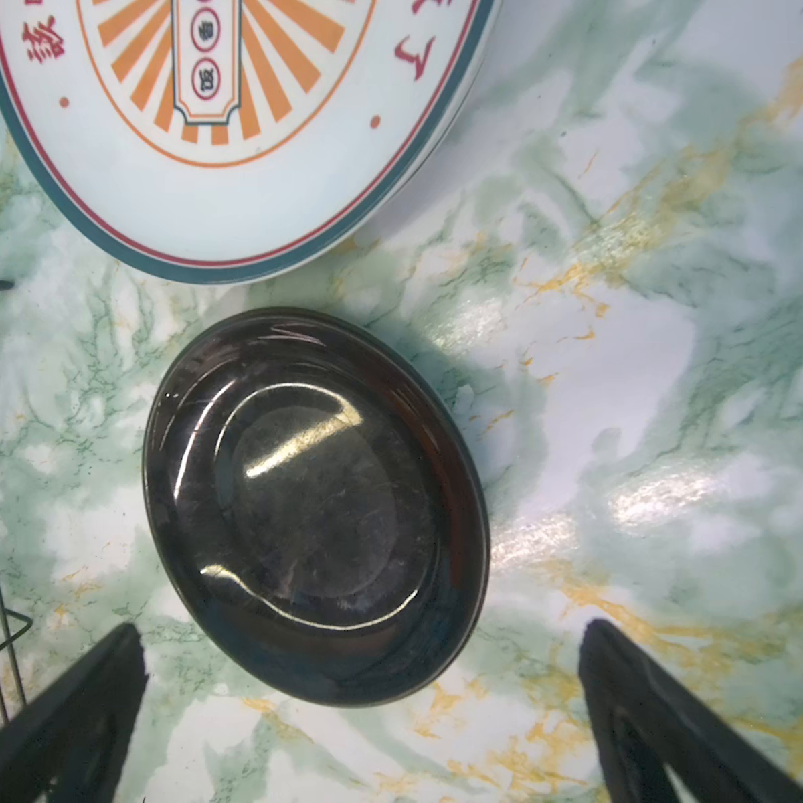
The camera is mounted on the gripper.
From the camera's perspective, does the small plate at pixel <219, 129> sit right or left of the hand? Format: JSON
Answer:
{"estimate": "left"}
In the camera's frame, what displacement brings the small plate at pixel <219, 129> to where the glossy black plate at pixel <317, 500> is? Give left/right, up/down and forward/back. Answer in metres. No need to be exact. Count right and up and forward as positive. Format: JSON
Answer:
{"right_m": 0.03, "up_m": -0.12, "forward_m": 0.04}
